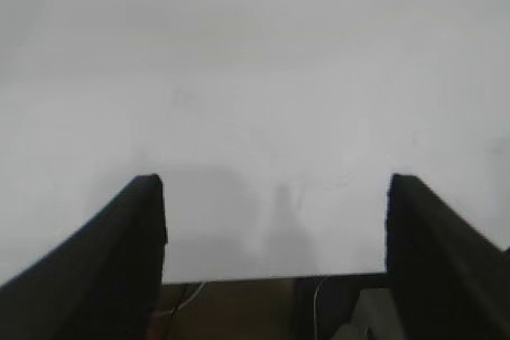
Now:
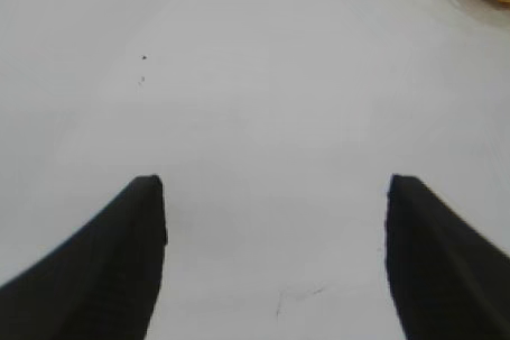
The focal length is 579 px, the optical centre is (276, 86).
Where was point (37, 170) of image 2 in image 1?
[36, 65]
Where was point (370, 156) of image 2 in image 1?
[409, 54]
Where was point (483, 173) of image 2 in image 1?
out of view
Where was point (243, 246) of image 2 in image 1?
[266, 156]
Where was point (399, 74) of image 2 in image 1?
out of view
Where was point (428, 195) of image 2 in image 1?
on the gripper
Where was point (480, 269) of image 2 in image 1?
on the gripper
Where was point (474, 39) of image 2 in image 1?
out of view
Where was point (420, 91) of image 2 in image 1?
out of view
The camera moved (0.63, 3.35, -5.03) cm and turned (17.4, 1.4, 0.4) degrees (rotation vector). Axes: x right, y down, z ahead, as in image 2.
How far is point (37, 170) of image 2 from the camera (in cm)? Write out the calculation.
Same point in image 1: (36, 65)
Lens distortion: small
With the camera's turn undone = (36, 65) rotated by (-17.4, -1.4, -0.4) degrees = (10, 247)
Parallax in y = 247 − 170 = 77 px
Pixels from centre = 247 − 86 = 161 px
Depth = (focal length × move down − pixels from centre × move ahead) / parallax = (579 × 3.35 − 161 × (-5.03)) / 77 = (1939.65 − (-809.83)) / 77 = 2749.48 / 77 = 35.7 cm
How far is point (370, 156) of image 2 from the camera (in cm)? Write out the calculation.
Same point in image 1: (409, 54)
Lens distortion: small
With the camera's turn undone = (409, 54) rotated by (-17.4, -1.4, -0.4) degrees = (398, 232)
Parallax in y = 232 − 156 = 76 px
Pixels from centre = 232 − 86 = 146 px
Depth = (focal length × move down − pixels from centre × move ahead) / parallax = (579 × 3.35 − 146 × (-5.03)) / 76 = (1939.65 − (-734.38)) / 76 = 2674.03 / 76 = 35.2 cm
